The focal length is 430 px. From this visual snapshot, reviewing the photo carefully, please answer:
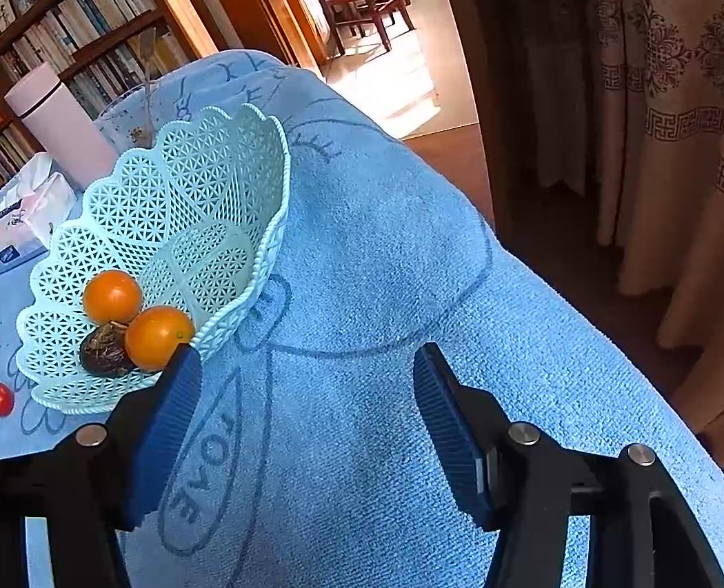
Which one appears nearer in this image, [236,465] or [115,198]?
[236,465]

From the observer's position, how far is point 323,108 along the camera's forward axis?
0.943 feet

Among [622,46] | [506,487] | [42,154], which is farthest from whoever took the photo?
[622,46]

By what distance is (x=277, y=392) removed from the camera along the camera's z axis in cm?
18.5

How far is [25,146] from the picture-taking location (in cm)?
127.0

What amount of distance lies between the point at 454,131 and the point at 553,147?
70.7cm

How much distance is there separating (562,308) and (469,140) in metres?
1.55

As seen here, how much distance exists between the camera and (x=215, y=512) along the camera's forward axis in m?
0.16

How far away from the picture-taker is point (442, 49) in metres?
2.13

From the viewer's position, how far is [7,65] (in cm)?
97.3

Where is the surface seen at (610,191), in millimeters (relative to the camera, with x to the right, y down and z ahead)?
(561, -205, 808)

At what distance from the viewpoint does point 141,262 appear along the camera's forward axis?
0.932 ft

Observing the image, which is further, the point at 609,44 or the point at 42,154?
the point at 609,44

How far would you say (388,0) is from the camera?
2.38 meters

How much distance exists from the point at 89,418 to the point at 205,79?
1.359ft

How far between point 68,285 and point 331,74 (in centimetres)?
247.6

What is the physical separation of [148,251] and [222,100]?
8.75 inches

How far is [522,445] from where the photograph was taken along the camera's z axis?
0.08 m

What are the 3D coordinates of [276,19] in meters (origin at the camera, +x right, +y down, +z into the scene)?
(-0.259, -0.901, 1.166)

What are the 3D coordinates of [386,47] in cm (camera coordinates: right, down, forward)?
(19.5, -152.2, 232.5)

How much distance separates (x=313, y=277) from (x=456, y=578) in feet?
0.50

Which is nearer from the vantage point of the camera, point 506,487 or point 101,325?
point 506,487

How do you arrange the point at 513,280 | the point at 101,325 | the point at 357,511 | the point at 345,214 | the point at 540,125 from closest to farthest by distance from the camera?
the point at 357,511 < the point at 513,280 < the point at 345,214 < the point at 101,325 < the point at 540,125
